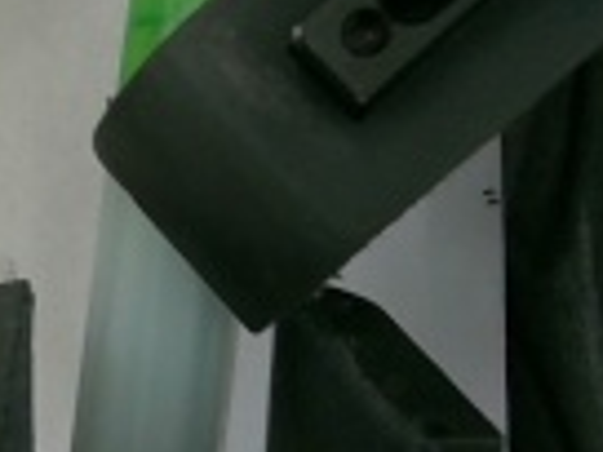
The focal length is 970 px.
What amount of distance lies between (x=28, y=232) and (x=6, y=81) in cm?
2.5

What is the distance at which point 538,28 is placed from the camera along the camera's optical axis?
7.9 centimetres

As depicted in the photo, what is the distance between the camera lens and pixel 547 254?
0.249 meters

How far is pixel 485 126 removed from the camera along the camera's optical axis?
8.0 centimetres

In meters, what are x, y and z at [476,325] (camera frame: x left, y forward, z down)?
(-0.027, 0.163, 0.016)

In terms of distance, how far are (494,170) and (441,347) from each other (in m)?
0.030

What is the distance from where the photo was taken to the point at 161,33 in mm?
88

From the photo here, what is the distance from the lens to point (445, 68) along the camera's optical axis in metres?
0.079

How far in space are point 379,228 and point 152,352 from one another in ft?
0.077

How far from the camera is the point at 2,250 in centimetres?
14.5

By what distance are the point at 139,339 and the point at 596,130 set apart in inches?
7.63

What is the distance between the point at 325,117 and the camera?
79 millimetres

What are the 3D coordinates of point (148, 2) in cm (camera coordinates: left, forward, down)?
(1.4, 8.9, -2.0)

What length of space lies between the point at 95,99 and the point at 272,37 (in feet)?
0.264

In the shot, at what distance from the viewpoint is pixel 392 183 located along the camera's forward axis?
8.0 cm

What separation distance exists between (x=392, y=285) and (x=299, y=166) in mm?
84

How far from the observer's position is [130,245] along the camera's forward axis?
0.089m

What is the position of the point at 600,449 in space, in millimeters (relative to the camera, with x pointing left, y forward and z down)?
(-67, 240, 52)
